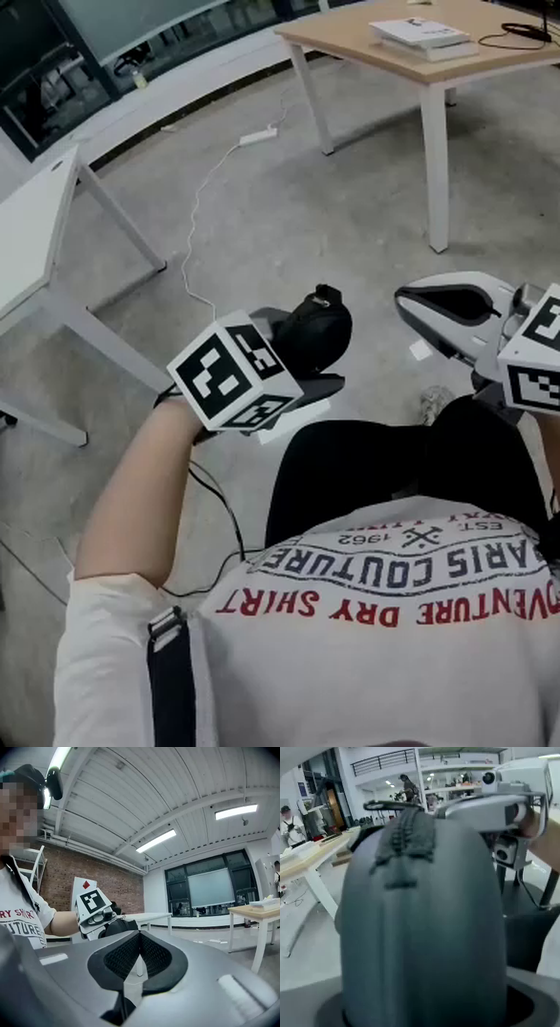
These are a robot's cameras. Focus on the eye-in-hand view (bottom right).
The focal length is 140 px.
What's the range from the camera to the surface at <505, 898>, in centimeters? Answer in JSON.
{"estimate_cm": 94.9}
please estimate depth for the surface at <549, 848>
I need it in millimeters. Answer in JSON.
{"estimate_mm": 188}
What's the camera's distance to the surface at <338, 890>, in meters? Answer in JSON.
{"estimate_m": 1.790}
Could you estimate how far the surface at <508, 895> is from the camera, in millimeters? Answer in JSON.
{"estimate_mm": 969}
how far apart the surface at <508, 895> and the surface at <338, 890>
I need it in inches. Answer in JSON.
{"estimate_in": 75.8}
